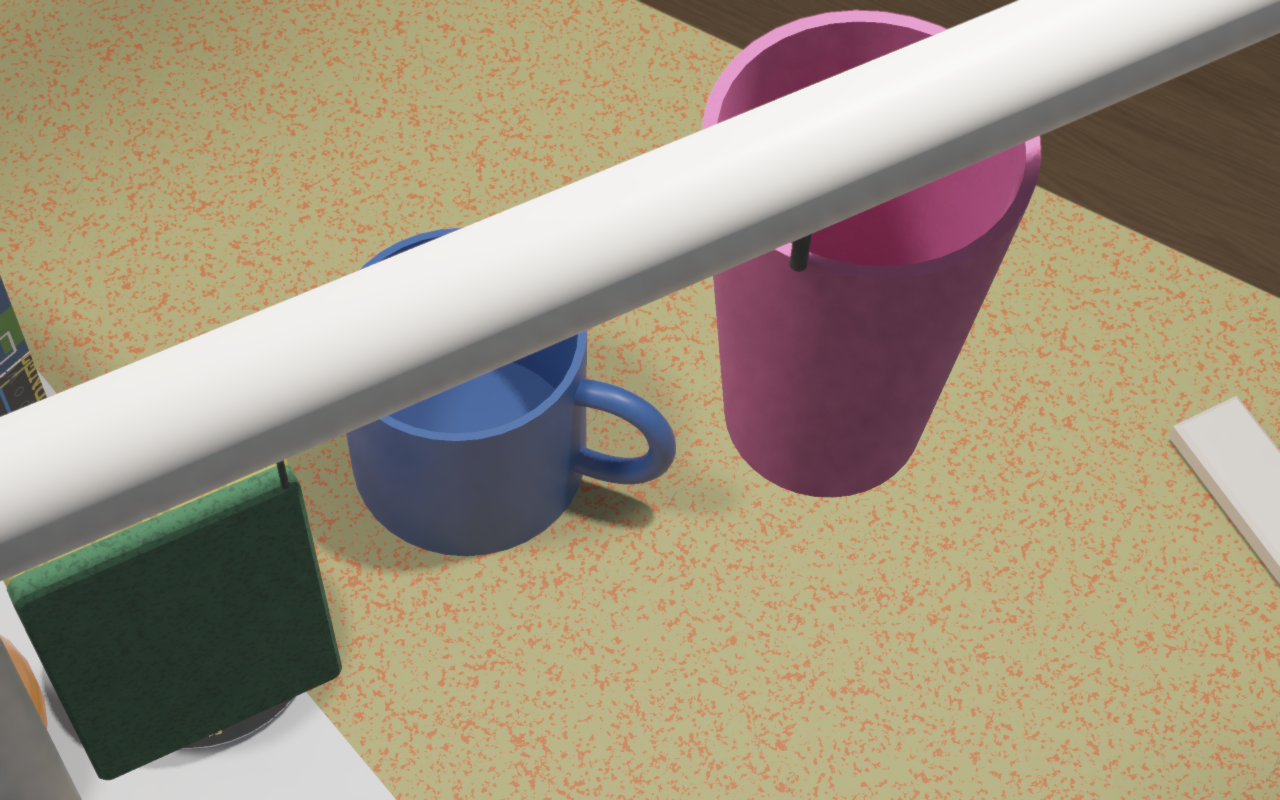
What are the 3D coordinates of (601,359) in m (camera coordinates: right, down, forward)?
(-0.015, -0.016, 0.885)

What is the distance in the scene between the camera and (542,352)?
33.80 inches

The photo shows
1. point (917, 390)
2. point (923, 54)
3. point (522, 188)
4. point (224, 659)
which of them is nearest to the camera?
point (923, 54)

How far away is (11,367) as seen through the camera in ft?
2.631

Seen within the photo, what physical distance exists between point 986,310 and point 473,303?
0.543 metres

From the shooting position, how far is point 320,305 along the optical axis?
382 mm

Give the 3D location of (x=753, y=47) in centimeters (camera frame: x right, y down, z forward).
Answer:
(2.4, -7.4, 47.4)

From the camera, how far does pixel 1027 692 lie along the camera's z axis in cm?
81.4

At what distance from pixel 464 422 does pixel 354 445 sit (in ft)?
0.206

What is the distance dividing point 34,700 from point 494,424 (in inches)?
8.09

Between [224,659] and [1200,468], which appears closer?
[224,659]

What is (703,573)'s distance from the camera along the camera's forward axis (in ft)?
2.743

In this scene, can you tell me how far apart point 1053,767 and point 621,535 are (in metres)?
0.179

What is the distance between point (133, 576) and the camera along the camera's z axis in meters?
0.414

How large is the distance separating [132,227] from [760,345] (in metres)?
0.490

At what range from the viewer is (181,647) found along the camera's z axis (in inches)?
17.48

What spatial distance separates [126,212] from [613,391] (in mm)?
249

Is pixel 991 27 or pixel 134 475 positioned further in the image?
pixel 991 27

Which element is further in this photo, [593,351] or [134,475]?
[593,351]

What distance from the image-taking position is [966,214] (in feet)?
1.640

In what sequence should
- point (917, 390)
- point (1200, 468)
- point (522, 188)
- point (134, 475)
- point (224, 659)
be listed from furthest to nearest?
1. point (522, 188)
2. point (1200, 468)
3. point (917, 390)
4. point (224, 659)
5. point (134, 475)

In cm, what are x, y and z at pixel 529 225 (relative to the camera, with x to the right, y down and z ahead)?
(-1.9, -3.0, 39.2)

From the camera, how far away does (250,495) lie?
415 mm
